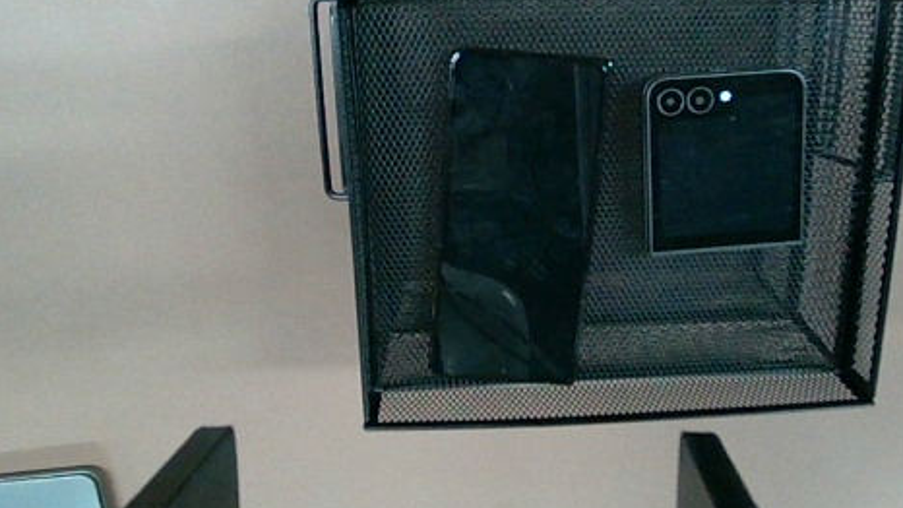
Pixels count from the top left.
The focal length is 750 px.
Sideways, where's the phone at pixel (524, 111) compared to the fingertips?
1.7 centimetres right

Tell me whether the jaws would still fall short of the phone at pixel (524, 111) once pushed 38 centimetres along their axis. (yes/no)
No

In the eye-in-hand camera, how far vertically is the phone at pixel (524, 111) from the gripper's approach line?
6.9 centimetres up

